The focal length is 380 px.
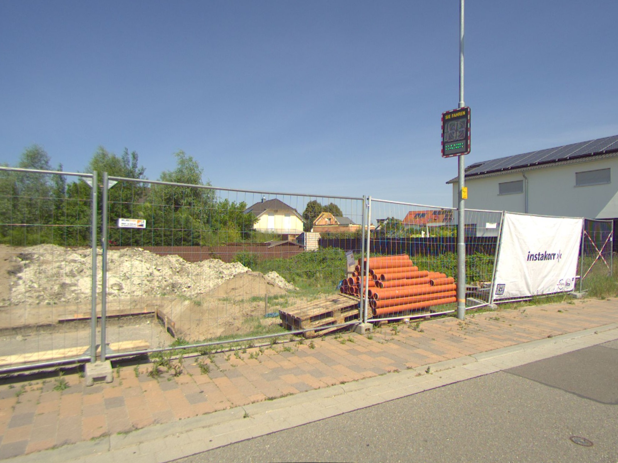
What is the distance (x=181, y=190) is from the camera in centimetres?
3613

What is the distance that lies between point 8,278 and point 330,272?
17526 millimetres

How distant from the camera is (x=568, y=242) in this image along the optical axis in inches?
365

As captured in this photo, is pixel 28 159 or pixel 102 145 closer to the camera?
pixel 28 159

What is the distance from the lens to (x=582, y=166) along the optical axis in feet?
65.5

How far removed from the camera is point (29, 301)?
18644 millimetres

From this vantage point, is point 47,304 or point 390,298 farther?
point 47,304

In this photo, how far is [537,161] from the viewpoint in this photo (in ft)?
74.2

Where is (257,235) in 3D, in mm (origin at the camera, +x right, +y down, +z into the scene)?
(-5653, 393, 41616)

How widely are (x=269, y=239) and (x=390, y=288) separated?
32.6 m

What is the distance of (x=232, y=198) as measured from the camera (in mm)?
43295

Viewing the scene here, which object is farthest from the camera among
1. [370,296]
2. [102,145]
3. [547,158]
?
[102,145]

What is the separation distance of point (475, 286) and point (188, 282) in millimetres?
17509

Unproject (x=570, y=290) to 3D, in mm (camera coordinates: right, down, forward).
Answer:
(6556, 1433, 9426)

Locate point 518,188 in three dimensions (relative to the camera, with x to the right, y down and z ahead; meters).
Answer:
(12.96, -2.56, 23.41)

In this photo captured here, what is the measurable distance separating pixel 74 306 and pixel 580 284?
2117 cm

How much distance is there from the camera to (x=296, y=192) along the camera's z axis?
5.03 meters

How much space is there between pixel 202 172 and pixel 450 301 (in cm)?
3154

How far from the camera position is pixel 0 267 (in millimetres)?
19994

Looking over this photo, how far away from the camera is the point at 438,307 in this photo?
25.0 feet

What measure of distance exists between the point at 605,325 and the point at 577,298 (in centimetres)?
292

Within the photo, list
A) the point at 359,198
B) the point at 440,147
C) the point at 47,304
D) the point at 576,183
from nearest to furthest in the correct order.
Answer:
1. the point at 359,198
2. the point at 440,147
3. the point at 47,304
4. the point at 576,183

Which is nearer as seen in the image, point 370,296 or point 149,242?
point 370,296
